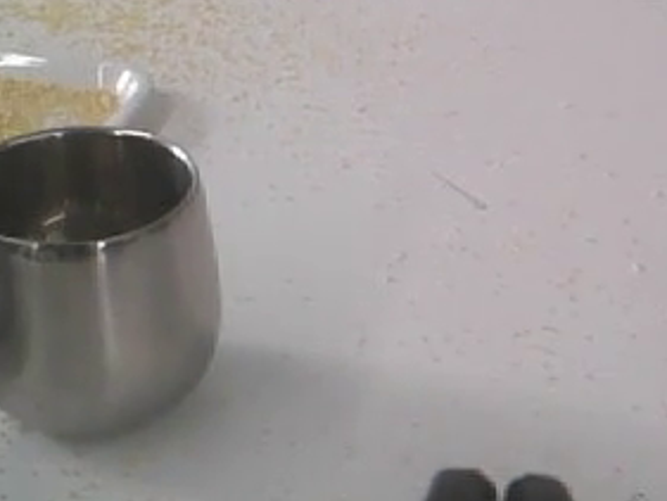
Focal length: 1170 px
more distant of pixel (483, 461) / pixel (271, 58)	pixel (271, 58)
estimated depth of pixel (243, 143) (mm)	538
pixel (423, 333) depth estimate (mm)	424
